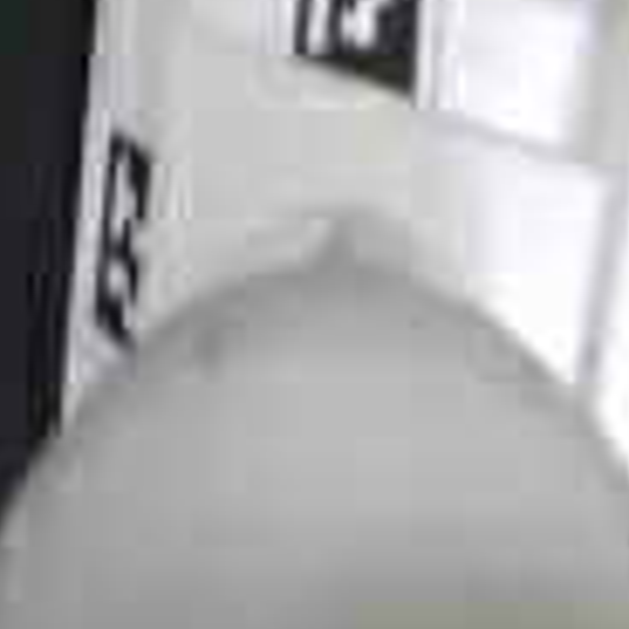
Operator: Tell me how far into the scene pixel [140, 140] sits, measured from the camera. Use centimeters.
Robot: 18.1 centimeters
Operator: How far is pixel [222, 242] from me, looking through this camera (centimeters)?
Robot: 17.4 centimeters
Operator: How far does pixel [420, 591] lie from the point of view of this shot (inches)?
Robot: 2.7 inches
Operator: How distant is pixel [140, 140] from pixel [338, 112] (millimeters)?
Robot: 34 millimeters
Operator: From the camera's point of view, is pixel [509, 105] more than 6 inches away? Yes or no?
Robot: Yes
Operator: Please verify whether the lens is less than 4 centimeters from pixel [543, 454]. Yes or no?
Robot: No
